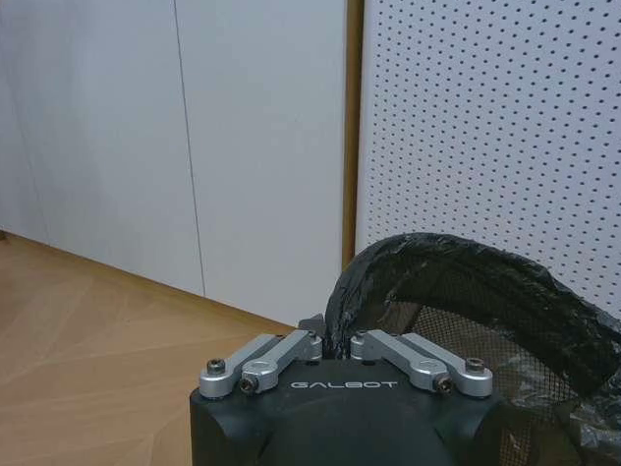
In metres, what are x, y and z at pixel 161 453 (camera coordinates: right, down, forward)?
(-0.252, 0.373, 0.646)

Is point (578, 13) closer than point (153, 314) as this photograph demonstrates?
Yes

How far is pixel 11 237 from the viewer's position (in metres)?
1.613

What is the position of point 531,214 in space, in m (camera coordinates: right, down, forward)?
(0.339, -0.028, 0.591)

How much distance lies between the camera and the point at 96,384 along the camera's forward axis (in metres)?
0.807

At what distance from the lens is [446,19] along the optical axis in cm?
58.1

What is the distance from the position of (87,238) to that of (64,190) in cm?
16.6

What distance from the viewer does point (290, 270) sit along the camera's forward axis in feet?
2.818

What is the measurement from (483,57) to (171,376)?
2.747 ft

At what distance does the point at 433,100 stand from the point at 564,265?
326 mm

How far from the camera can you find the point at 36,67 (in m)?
1.091

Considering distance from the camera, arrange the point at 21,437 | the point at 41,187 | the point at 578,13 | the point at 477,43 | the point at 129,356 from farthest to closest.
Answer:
the point at 41,187, the point at 129,356, the point at 21,437, the point at 477,43, the point at 578,13

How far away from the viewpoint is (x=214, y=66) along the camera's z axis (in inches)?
31.48

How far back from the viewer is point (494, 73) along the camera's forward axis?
56.7cm

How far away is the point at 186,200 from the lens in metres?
0.959

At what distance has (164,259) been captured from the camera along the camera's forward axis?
107.0cm

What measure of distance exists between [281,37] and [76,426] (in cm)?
80.5

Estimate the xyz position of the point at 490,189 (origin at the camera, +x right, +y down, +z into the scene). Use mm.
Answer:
(286, -69, 613)

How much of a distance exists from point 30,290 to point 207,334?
2.170ft

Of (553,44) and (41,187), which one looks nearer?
(553,44)

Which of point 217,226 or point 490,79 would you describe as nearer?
point 490,79

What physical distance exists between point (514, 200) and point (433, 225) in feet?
0.439

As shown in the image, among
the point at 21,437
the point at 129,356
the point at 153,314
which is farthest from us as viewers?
the point at 153,314
